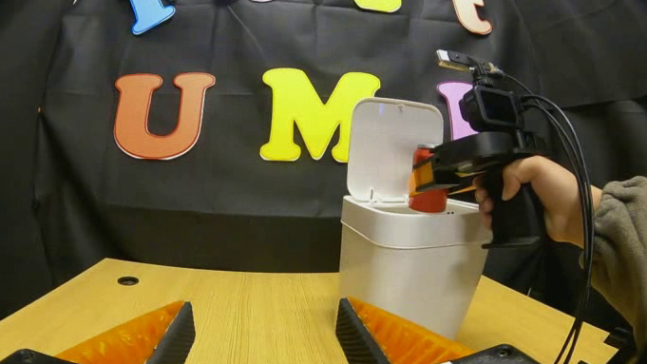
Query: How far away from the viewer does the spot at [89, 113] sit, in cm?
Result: 62.8 cm
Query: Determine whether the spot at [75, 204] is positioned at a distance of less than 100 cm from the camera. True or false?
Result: true
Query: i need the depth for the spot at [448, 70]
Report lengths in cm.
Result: 87.7 cm
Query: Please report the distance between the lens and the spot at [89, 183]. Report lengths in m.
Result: 0.629 m
